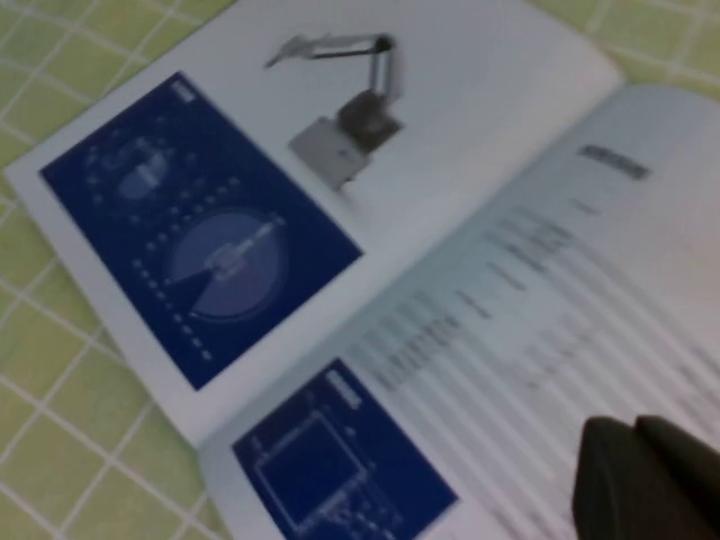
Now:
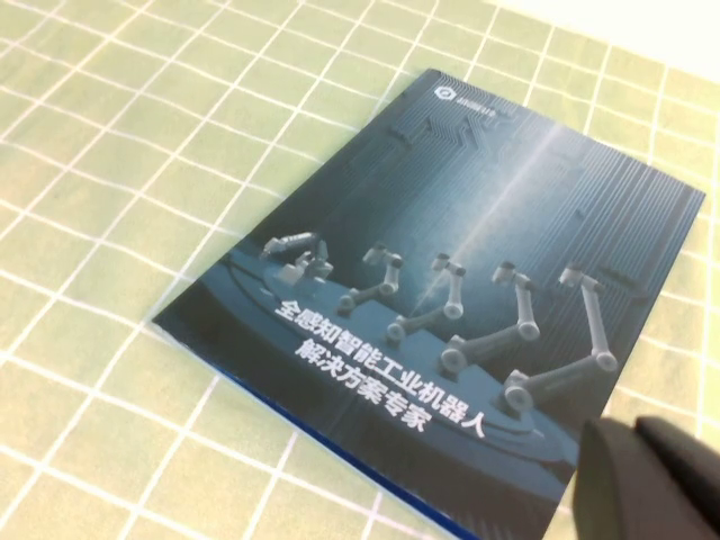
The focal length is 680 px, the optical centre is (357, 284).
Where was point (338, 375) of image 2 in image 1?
out of view
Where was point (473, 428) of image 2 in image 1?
out of view
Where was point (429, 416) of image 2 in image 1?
out of view
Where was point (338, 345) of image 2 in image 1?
out of view
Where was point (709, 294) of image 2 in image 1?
out of view
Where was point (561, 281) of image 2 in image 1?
out of view
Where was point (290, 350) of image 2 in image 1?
out of view
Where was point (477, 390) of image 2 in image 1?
out of view
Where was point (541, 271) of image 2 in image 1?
out of view
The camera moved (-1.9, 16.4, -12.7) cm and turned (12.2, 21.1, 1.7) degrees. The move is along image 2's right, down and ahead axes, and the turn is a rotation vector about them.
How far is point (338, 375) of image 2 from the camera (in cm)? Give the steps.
In image 1: out of view, so can't triangulate
Depth ~ 36.5 cm
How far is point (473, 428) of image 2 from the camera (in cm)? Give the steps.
In image 1: out of view, so can't triangulate
Depth ~ 36.1 cm
